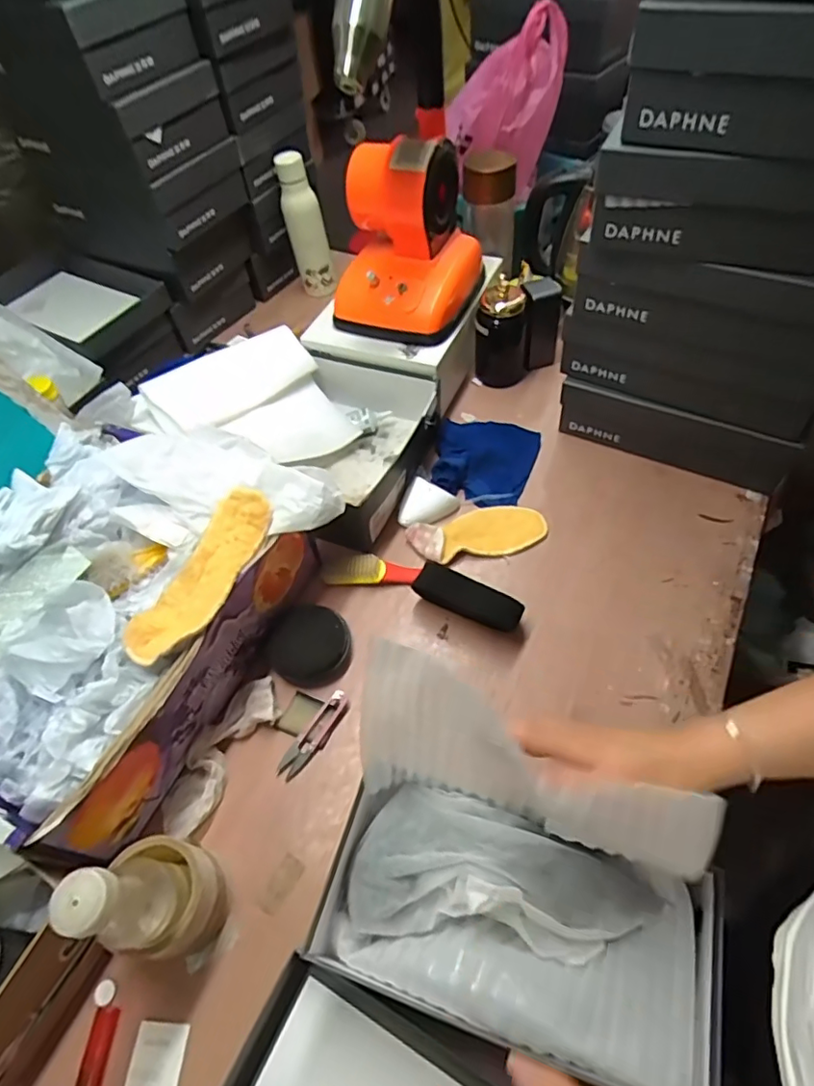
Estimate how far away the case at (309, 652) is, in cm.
67.5
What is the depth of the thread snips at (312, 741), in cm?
62.2
